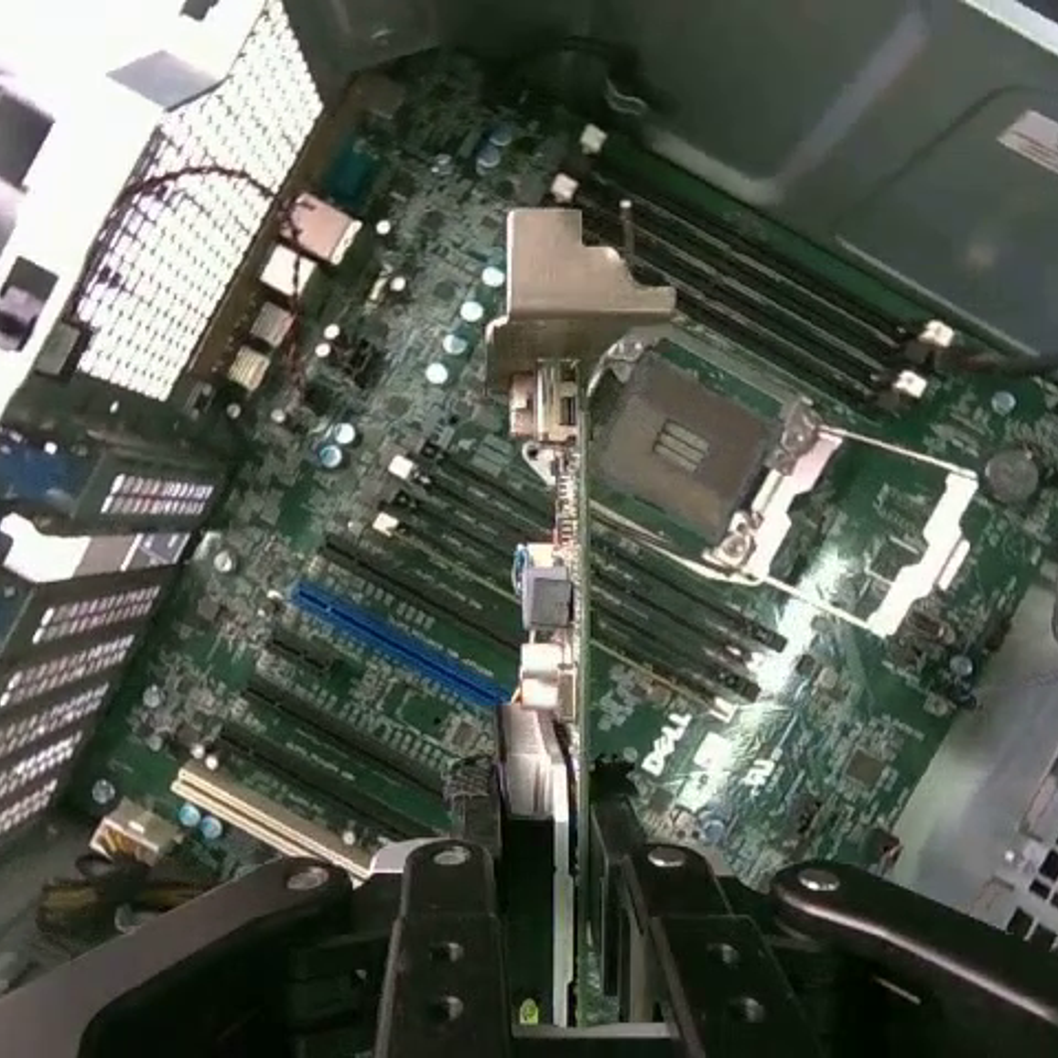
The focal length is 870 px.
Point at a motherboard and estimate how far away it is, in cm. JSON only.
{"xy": [829, 516], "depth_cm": 32.5}
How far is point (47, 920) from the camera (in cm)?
26.4
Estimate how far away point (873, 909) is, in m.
0.096
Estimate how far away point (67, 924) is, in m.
0.265
